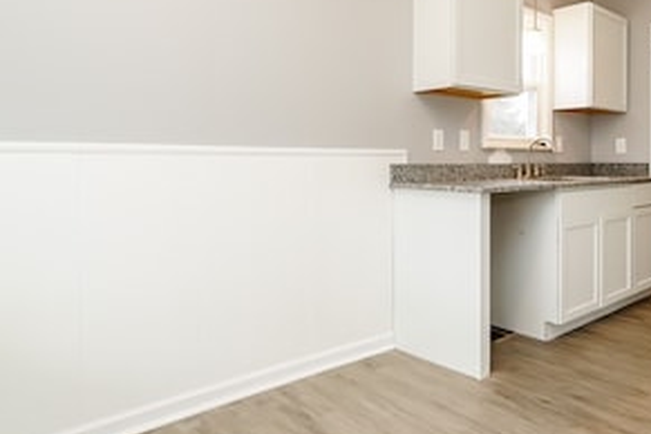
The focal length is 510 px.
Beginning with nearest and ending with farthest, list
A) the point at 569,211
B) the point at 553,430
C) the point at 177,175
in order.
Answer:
1. the point at 553,430
2. the point at 177,175
3. the point at 569,211

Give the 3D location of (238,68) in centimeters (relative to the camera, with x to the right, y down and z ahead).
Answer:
(-35, -67, 228)

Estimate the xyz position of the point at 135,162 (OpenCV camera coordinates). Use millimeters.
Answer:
(-678, -231, 2109)

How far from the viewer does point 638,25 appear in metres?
3.45

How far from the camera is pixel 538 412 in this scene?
199 cm

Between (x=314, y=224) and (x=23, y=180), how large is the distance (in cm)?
113

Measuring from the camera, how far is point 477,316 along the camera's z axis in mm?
2322

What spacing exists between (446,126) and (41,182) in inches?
79.2

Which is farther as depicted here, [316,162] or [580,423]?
[316,162]

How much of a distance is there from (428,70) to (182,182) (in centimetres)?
140

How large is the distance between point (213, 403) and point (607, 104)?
3.17m

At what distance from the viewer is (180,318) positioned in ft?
7.41

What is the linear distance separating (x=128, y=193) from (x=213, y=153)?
1.14 feet

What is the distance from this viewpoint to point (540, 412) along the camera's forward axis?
1995 millimetres

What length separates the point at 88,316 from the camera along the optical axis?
2.09 m

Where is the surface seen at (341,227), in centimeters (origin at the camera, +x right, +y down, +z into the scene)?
(12, 3, 262)

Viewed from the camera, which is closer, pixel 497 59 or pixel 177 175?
pixel 177 175

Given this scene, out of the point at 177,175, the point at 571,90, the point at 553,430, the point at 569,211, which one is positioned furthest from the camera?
the point at 571,90

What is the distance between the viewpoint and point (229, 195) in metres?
2.31

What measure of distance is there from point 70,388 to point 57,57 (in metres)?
1.15

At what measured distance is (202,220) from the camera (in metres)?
2.26

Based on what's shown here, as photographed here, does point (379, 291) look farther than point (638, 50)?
No

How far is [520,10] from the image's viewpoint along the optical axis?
2.78 meters
